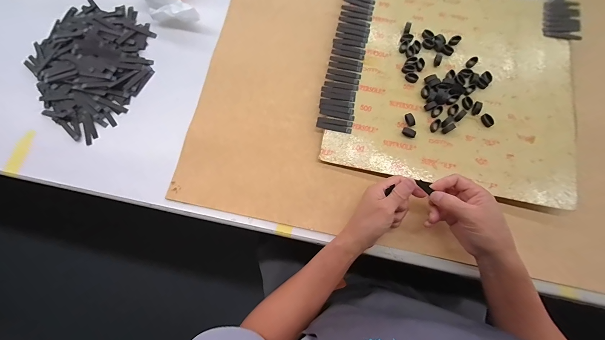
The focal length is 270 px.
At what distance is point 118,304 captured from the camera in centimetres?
142.9

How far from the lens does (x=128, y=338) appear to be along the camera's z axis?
138.2 centimetres

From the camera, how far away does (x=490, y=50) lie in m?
0.488

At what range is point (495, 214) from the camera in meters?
0.351

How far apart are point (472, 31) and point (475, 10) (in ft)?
0.136

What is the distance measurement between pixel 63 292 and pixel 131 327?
1.207 ft

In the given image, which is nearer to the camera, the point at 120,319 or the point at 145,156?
the point at 145,156

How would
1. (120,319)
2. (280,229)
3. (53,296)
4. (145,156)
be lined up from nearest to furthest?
1. (280,229)
2. (145,156)
3. (53,296)
4. (120,319)

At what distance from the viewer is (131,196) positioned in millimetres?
445

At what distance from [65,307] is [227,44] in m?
1.517

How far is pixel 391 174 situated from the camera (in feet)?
1.433

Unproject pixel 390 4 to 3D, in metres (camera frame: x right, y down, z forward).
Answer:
(0.167, -0.315, 0.512)

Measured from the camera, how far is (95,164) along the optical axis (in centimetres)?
45.8

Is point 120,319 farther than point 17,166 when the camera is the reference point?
Yes

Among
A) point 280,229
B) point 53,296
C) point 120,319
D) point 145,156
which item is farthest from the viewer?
point 120,319

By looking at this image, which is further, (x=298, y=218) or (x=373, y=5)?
(x=373, y=5)

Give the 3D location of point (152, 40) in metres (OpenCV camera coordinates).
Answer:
(-0.288, -0.250, 0.517)

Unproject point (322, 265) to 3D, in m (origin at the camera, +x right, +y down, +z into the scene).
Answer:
(0.028, 0.135, 0.378)

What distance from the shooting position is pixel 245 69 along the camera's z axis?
50.2 cm

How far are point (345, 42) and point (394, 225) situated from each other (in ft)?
1.084

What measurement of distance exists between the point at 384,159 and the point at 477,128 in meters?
0.167

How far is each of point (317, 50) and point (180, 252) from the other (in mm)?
983

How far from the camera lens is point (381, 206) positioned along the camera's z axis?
365mm
